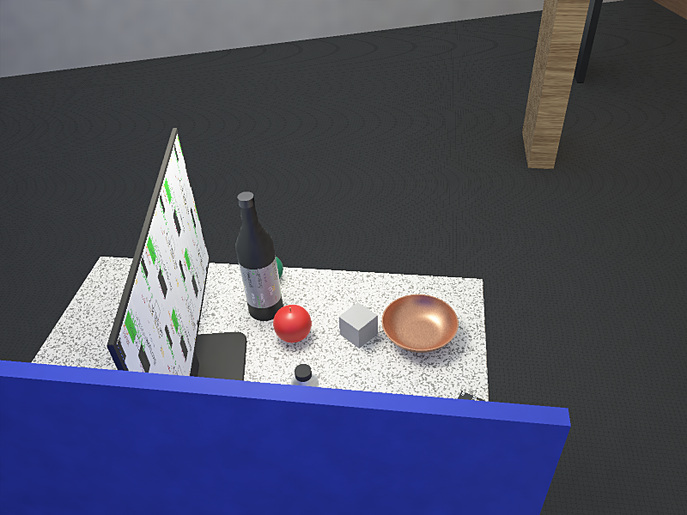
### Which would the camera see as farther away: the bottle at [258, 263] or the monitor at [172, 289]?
The bottle.

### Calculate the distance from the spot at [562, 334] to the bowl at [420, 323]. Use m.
1.2 meters.

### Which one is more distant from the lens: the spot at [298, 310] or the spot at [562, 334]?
The spot at [562, 334].

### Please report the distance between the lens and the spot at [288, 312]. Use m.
1.2 meters.

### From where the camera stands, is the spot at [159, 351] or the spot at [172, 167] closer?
The spot at [159, 351].

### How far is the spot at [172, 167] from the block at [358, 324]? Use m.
0.5 meters.

